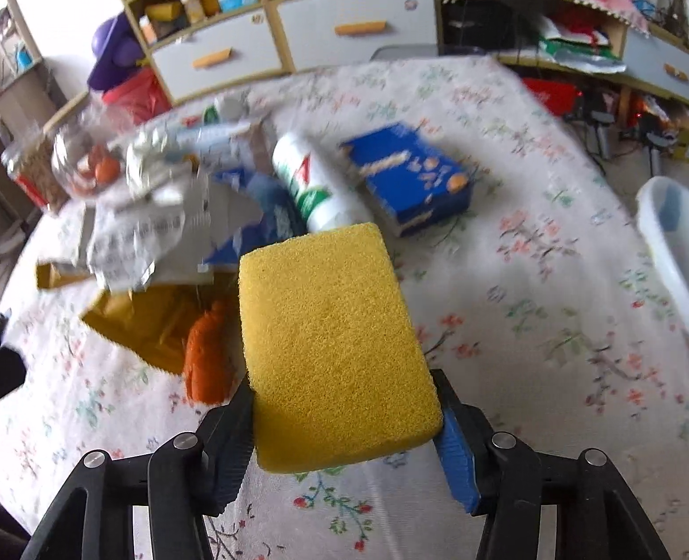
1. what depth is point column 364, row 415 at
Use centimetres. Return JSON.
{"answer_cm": 9.2}
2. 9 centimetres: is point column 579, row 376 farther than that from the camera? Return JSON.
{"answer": true}
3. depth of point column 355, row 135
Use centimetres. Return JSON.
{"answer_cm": 26.8}
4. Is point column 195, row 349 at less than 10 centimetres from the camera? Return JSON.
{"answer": false}
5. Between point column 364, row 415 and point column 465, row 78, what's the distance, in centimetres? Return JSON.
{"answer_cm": 38.3}
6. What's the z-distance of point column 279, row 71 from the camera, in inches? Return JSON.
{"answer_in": 25.2}
